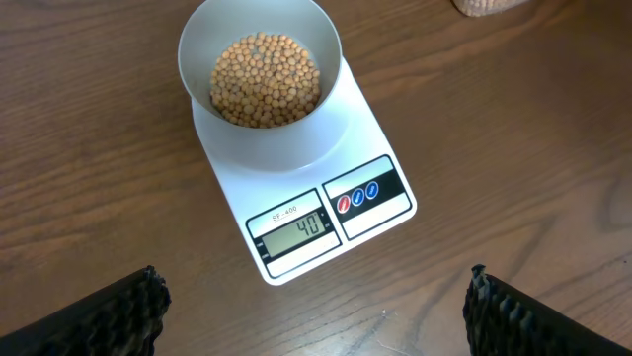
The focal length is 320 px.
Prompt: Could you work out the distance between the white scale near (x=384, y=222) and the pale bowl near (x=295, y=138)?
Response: 10.9 cm

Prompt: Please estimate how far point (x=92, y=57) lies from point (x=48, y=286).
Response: 21.5 cm

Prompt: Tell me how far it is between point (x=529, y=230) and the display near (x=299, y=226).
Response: 22.8 cm

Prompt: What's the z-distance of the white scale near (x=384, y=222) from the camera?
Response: 29.0 cm

